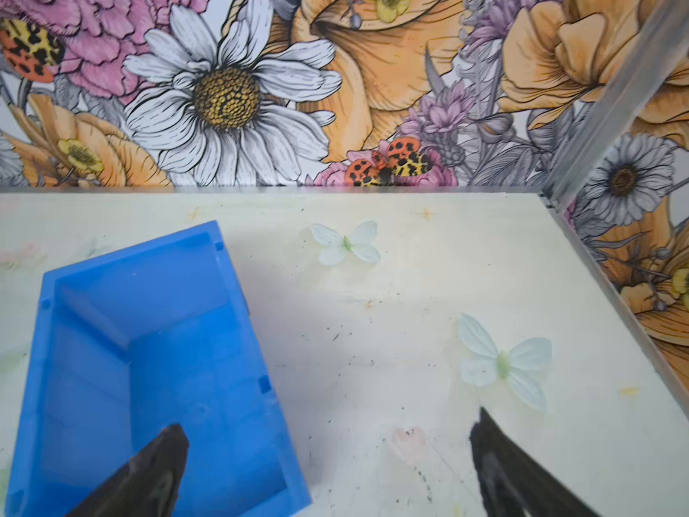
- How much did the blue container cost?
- The photo doesn't show what the blue container cost, so I can't tell.
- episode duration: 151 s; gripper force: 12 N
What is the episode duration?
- 151 s
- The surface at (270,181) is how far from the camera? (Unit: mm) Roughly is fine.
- From the viewpoint of this photo, the surface at (270,181) is 534 mm away.
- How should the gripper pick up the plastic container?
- Grip one of its upright walls at the rim, with one finger inside and one outside, and lift it slowly.
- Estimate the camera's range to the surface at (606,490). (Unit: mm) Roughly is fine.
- The camera is separated from the surface at (606,490) by 258 mm.
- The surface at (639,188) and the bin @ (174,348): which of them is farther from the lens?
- Of the surface at (639,188) and the bin @ (174,348), the more distant from the viewpoint is the surface at (639,188).
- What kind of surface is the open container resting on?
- A whitish surface with faint butterfly decorations.
